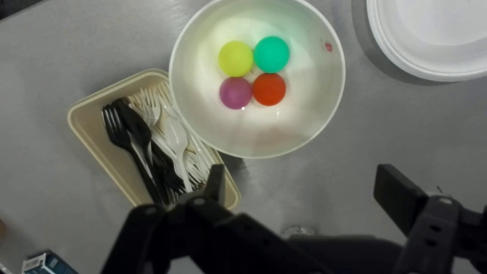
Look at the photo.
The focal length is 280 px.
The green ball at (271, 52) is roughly 3.9 cm across.
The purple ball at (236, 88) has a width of 3.9 cm.
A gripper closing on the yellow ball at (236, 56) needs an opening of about 3.9 cm.
